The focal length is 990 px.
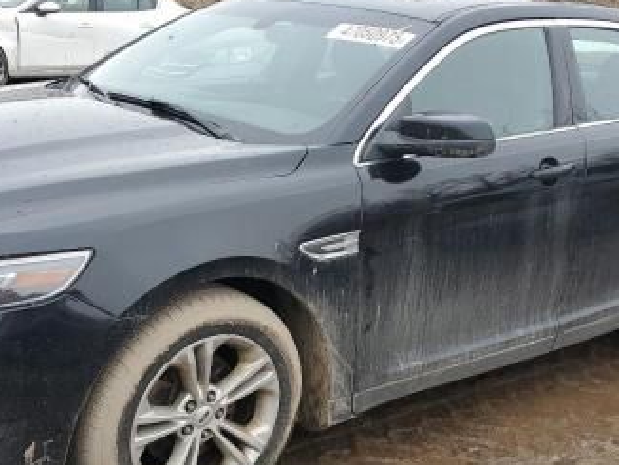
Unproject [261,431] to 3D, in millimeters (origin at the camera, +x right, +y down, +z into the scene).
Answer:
(-152, 626, 3076)

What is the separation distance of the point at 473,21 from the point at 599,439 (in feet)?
5.56

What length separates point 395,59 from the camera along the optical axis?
137 inches

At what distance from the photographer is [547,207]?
12.3 ft

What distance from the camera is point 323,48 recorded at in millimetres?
3690

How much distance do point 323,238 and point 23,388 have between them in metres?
1.03

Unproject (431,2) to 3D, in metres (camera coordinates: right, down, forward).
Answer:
(0.47, -0.88, 3.88)

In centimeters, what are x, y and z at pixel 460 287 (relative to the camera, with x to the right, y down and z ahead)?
(53, 19, 350)

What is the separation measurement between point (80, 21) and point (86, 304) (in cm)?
1013

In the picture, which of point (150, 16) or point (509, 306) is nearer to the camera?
point (509, 306)

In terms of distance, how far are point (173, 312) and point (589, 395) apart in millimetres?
2288

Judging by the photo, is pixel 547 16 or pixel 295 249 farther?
pixel 547 16

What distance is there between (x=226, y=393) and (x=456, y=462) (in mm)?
1066

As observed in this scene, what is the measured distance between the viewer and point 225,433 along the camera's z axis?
3.03 meters

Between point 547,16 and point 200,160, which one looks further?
point 547,16

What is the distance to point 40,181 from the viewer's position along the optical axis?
277 cm

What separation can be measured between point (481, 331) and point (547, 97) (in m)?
0.96

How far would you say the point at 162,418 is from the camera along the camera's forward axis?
112 inches

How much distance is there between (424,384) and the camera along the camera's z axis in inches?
138

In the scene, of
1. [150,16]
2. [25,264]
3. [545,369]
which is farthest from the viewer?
[150,16]

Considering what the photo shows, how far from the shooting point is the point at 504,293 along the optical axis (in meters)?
3.67

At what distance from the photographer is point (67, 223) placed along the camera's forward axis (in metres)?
2.62

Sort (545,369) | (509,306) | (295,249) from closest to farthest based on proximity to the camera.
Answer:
(295,249) < (509,306) < (545,369)
